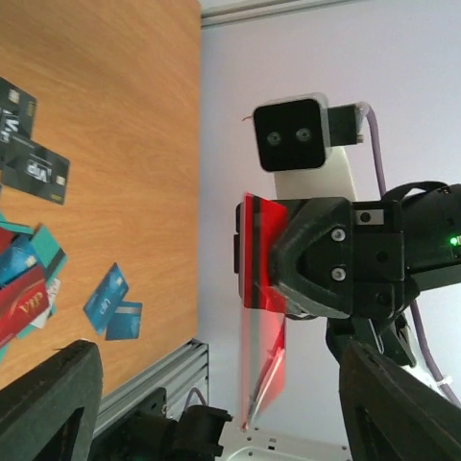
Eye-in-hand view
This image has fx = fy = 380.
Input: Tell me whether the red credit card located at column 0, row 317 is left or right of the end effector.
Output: Left
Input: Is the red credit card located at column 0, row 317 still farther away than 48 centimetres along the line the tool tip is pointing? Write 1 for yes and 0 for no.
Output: 0
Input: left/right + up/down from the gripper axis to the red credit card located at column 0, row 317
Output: Left 20.1 centimetres and down 14.9 centimetres
